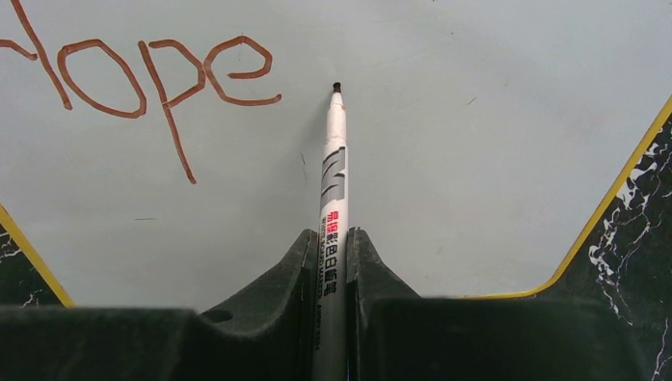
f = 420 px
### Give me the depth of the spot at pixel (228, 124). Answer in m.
0.196 m

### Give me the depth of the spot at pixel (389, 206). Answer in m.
0.242 m

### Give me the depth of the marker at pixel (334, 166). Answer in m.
0.158 m

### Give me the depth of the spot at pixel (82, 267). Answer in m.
0.255 m

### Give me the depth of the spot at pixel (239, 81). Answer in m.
0.182 m

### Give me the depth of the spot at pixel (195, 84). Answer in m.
0.181 m

